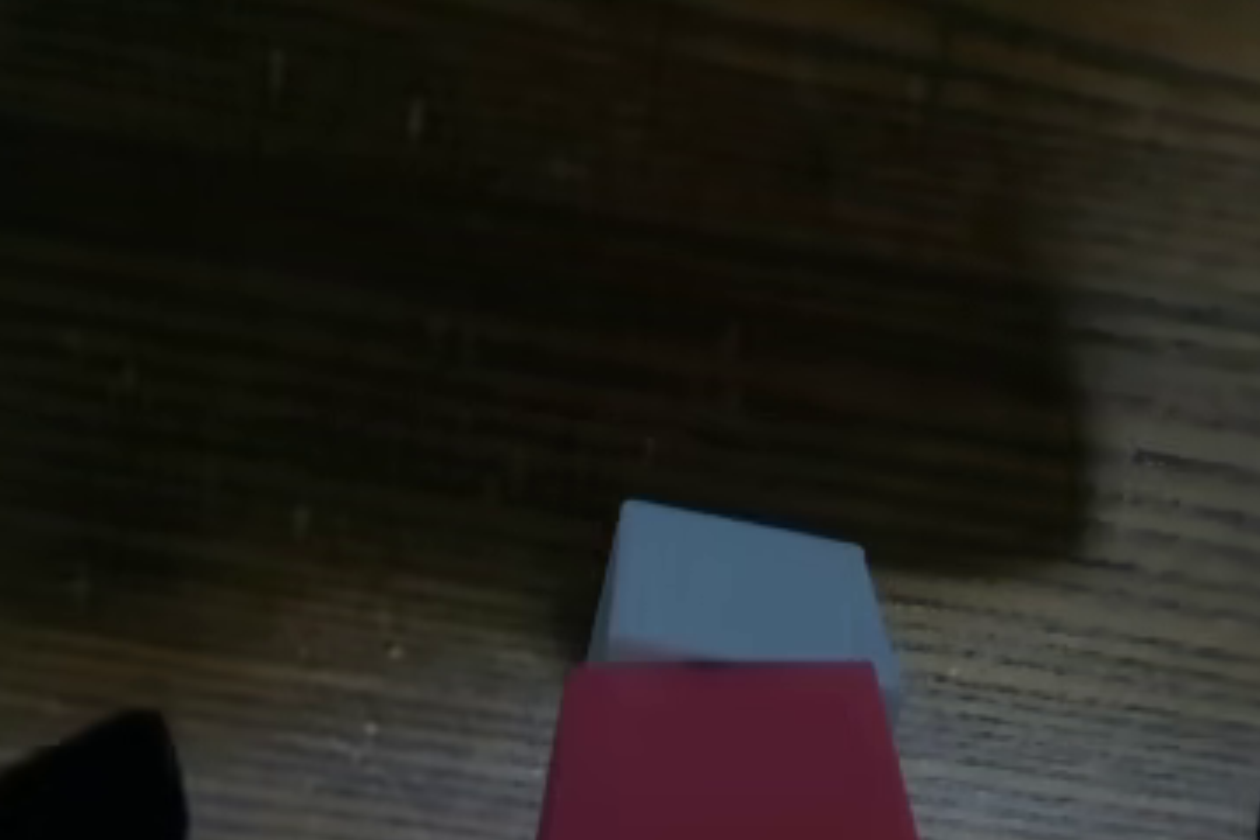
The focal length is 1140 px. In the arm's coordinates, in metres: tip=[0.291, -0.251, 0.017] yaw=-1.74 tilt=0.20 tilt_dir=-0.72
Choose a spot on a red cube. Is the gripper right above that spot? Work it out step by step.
Red cube: pixel (733, 831)
Going straight down, the gripper lands at: (699, 628)
Error right in the picture ≈ 0.000 m
Error up in the picture ≈ 0.010 m, ignoring height (the point only appears below the landing spot because of the viewpoint)
Picture right, in the arm's axes = (cos(yaw), sin(yaw)) = (cos(-1.74), sin(-1.74)) = (-0.168, -0.986)
Picture up, in the arm's axes = (-sin(yaw), cos(yaw)) = (0.986, -0.168)
Move = error right × picture right + error up × picture up = 0.000 × (-0.168, -0.986) + 0.010 × (0.986, -0.168) = (0.010, -0.002) m
New position = tip + move = (0.291, -0.251) + (0.010, -0.002) = (0.301, -0.253) m
Distance to move = √(0.010² + (-0.002)²) = 0.010 m
Lined up (within 0.02 m)? 0.010 < 0.02, so yes
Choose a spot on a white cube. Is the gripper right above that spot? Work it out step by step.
White cube: pixel (733, 589)
Going straight down, the gripper lands at: (699, 628)
Error right in the picture ≈ 0.002 m
Error up in the picture ≈ 0.012 m
Picture right, in the arm's axes = (cos(yaw), sin(yaw)) = (cos(-1.74), sin(-1.74)) = (-0.168, -0.986)
Picture up, in the arm's axes = (-sin(yaw), cos(yaw)) = (0.986, -0.168)
Move = error right × picture right + error up × picture up = 0.002 × (-0.168, -0.986) + 0.012 × (0.986, -0.168) = (0.011, -0.004) m
New position = tip + move = (0.291, -0.251) + (0.011, -0.004) = (0.302, -0.255) m
Distance to move = √(0.011² + (-0.004)²) = 0.012 m
Lined up (within 0.02 m)? 0.012 < 0.02, so yes
